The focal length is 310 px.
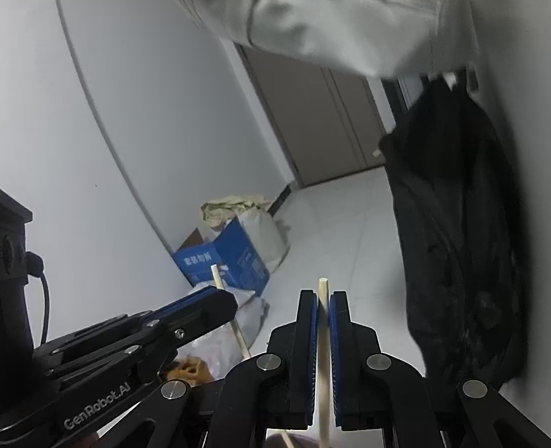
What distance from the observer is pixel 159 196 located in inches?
57.49

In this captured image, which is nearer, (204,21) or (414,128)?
(204,21)

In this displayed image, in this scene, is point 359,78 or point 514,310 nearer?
point 514,310

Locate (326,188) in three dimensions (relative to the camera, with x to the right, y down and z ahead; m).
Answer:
(0.396, -0.278, 2.387)

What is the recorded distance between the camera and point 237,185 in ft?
6.715

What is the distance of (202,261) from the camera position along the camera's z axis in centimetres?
137.4

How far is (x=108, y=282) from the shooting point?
43.94 inches

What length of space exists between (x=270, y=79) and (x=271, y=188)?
88.3 cm

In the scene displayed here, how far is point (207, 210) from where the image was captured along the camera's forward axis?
1619 mm

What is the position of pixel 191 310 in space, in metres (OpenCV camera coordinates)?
(-0.045, 0.045, 0.155)

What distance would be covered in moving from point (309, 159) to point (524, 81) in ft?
7.961

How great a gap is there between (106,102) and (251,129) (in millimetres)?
1278

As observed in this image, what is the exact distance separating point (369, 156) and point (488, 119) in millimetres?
2215

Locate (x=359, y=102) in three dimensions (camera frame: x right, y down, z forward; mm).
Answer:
(604, -912, 2117)

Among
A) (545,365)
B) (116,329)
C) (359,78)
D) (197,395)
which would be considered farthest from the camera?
(359,78)

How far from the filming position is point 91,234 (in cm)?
109.6

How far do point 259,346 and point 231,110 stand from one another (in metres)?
1.659

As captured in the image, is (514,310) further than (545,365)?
Yes

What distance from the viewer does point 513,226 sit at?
237 mm

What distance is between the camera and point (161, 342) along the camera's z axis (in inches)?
4.92

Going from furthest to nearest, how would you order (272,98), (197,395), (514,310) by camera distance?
1. (272,98)
2. (514,310)
3. (197,395)

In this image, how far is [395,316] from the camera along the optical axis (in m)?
0.986

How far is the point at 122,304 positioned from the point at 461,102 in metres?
1.301
